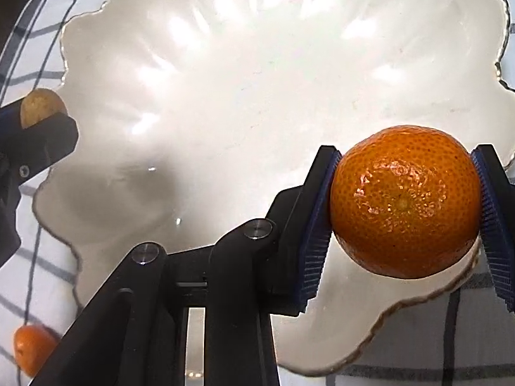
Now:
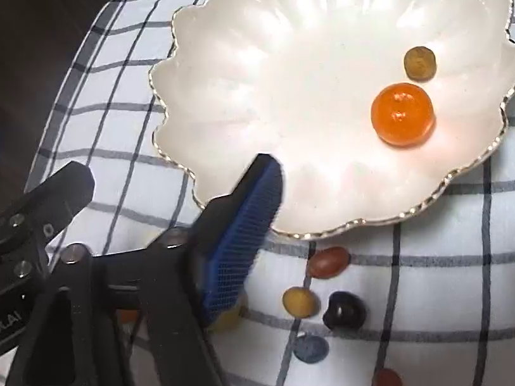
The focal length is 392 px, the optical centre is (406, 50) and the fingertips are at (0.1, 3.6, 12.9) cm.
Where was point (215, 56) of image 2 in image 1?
[113, 75]
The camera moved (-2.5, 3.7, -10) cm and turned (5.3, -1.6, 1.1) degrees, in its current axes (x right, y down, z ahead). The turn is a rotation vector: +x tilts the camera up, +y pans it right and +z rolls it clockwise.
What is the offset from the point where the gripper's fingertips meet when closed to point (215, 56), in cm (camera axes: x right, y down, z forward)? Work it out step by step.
Same point in image 1: (113, 75)
Lens distortion: too large to triangulate
Estimated depth ≈ 32.0 cm
Right of the camera ≈ -17.1 cm
Down from the camera ≈ 0.5 cm
Offset = (right, down, depth) - fingertips = (-17.1, 0.5, 32.0) - (0.1, 3.6, 12.9) = (-17.2, -3.1, 19.1) cm
If I closed now, would that point be between the fingertips? no
